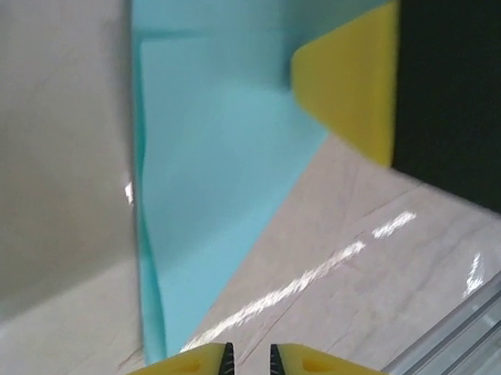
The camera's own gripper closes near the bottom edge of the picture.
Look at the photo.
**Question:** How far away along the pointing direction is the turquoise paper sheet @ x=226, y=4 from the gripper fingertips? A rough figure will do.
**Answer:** 5 cm

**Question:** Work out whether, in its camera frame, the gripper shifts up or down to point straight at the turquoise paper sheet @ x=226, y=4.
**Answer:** up

